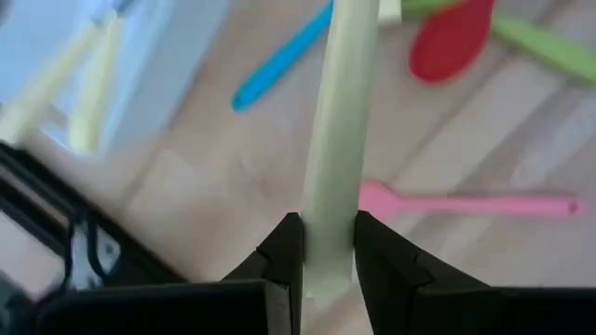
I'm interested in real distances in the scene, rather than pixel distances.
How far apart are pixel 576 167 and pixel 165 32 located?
0.318 m

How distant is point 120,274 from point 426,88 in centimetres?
32.5

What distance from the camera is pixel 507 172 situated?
0.242 m

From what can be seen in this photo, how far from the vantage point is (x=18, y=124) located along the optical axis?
0.698 feet

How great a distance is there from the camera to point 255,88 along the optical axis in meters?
0.260

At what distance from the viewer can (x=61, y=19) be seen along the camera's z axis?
10.26 inches

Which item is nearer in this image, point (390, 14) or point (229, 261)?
point (390, 14)

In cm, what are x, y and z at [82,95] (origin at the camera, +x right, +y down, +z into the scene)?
(-15.9, -5.5, 21.8)

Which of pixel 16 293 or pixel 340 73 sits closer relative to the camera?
pixel 340 73

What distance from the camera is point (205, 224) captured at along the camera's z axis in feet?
1.030

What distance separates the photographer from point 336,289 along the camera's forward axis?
0.321ft

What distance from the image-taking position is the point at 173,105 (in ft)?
0.909

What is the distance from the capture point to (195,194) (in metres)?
0.308

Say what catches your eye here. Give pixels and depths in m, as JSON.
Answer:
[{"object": "cream utensil", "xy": [346, 121], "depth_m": 0.092}]

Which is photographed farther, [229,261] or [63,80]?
[229,261]

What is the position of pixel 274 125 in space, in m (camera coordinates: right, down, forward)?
(-0.024, -0.041, 0.273)

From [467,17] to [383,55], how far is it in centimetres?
6.1

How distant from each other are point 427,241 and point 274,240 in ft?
0.747
